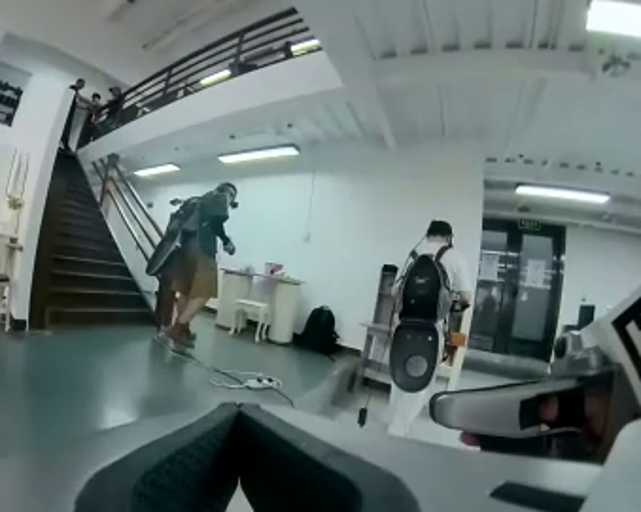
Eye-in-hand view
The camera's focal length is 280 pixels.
the surface at [271, 206] camera range - 3.87 m
estimated depth of the surface at [384, 348] - 2.94 m
the surface at [386, 102] range from camera - 2.69 m
depth to the surface at [250, 333] - 3.28 m
distance camera to the surface at [218, 112] - 2.72 m
